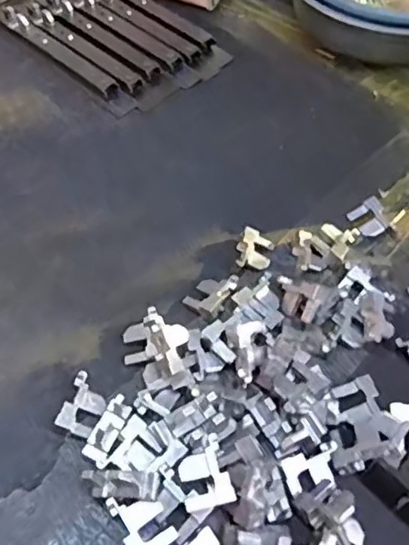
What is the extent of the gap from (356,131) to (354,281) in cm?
17.9

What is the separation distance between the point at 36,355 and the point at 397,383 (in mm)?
238

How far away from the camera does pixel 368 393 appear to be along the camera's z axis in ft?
1.20

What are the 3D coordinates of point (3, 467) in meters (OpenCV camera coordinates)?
(-0.116, 0.112, 0.332)

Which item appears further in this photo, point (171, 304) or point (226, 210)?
point (226, 210)

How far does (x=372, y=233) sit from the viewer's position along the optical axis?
45.2cm

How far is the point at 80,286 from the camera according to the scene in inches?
16.04

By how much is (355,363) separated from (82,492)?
193mm

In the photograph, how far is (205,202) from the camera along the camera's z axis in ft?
1.53

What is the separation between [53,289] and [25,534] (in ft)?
0.52

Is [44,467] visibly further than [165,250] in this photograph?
No

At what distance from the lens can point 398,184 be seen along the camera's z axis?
0.49 meters

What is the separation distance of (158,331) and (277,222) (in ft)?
0.50

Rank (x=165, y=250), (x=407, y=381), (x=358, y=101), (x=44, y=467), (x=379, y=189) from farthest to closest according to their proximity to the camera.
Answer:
(x=358, y=101)
(x=379, y=189)
(x=165, y=250)
(x=407, y=381)
(x=44, y=467)

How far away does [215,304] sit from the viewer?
0.39 meters

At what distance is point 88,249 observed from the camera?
0.43 metres

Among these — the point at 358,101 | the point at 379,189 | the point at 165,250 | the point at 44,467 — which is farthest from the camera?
the point at 358,101

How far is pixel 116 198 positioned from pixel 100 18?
0.24 m

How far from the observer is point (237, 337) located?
36.3cm

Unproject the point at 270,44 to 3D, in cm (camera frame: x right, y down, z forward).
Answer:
(7.1, -24.7, 61.0)

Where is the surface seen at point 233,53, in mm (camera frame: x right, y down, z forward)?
(30, -229, 590)

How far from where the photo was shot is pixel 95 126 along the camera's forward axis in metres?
0.51

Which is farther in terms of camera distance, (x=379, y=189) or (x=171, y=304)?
(x=379, y=189)
